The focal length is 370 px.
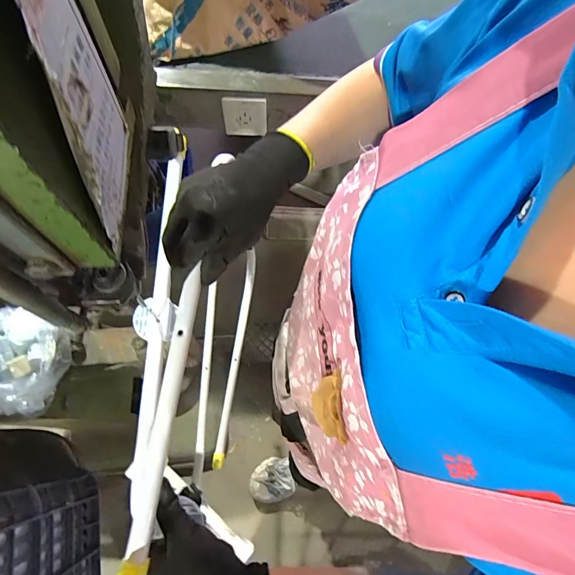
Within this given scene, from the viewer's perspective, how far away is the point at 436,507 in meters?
0.180

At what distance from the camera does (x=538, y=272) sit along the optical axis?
17.2cm

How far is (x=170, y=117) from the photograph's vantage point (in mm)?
783

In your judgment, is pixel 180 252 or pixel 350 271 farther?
pixel 180 252

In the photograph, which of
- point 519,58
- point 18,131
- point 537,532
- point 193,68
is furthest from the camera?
point 193,68

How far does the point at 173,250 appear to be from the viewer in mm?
323

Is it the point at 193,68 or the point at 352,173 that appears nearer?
the point at 352,173

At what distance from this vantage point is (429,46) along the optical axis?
29.5 centimetres

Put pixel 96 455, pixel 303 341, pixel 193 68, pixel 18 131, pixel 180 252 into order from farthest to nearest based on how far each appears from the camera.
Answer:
pixel 96 455 → pixel 193 68 → pixel 303 341 → pixel 180 252 → pixel 18 131

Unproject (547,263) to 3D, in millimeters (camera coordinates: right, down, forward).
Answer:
(118, -11, 170)

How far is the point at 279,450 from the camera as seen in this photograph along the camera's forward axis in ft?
4.256

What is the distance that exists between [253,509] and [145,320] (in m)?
1.085

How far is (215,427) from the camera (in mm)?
1236

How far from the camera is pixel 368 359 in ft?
0.691

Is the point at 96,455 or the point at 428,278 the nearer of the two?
the point at 428,278

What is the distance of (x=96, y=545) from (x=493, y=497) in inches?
26.50

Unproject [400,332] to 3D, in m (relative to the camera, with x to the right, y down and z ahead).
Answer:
(0.061, 0.025, 0.200)

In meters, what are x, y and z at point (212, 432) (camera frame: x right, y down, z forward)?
(-0.256, 0.493, 1.230)

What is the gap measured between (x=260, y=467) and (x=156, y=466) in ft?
3.413

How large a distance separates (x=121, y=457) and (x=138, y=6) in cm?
136.0

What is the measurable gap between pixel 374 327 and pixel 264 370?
1.146 metres

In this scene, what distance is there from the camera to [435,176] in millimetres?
210

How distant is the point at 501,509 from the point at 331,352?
14.5 centimetres
